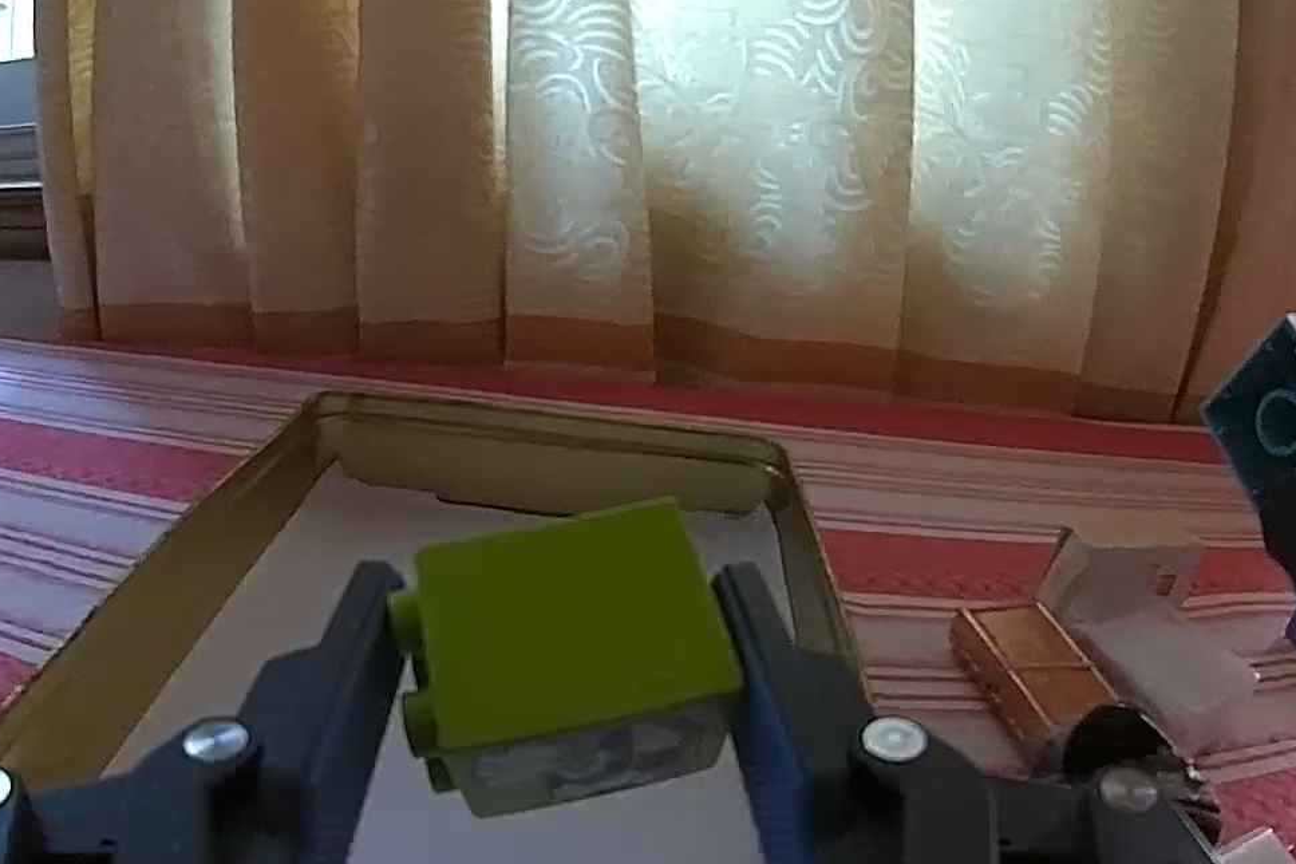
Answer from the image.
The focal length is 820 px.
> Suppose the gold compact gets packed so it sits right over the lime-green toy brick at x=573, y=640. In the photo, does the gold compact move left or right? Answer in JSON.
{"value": "left"}
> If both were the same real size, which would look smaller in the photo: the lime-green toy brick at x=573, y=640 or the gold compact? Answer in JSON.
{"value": "the gold compact"}
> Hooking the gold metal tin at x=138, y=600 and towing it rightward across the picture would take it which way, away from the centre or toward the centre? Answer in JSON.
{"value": "toward the centre"}
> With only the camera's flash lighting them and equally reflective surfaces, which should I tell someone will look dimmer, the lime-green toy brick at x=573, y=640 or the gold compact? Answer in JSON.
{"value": "the gold compact"}
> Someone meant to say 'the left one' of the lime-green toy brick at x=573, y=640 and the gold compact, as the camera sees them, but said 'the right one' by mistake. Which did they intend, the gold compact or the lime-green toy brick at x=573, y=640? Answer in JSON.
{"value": "the lime-green toy brick"}
